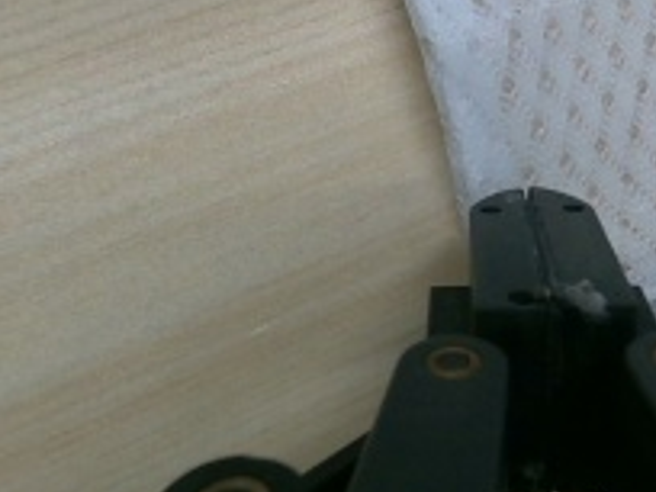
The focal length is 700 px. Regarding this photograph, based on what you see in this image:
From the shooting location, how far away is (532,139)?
11.0 cm

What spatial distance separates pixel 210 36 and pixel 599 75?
64mm

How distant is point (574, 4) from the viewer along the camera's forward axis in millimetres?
112

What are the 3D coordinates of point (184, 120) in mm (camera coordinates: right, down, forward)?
(-20, -19, 107)

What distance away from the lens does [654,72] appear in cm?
11.3

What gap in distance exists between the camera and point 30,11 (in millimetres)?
107

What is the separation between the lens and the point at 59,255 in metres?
0.106

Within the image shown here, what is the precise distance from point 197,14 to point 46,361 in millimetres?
54

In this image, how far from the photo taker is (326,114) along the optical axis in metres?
0.109

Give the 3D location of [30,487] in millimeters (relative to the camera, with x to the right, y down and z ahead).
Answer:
(-39, 32, 106)

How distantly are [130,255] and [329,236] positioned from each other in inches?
1.10

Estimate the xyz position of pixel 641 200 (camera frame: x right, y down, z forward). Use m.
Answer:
(0.051, -0.007, 0.107)

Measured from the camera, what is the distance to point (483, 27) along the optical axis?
4.36 inches

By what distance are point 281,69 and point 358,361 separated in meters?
0.046

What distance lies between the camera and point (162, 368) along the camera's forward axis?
0.350 feet

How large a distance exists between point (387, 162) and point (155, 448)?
53 millimetres

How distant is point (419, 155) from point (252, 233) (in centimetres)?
2.8

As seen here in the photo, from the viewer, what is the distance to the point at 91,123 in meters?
0.107
